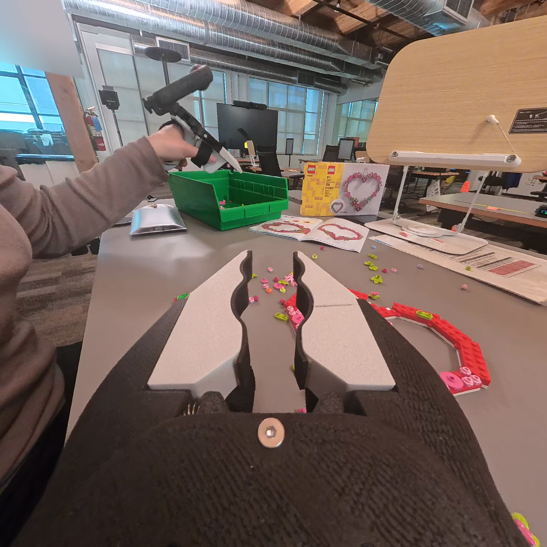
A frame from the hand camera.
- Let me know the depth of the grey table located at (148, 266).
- 364 mm
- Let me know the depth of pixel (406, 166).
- 527 mm
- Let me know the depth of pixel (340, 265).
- 389 mm
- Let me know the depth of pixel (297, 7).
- 4100 mm
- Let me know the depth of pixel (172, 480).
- 43 mm
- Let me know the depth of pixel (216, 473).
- 44 mm
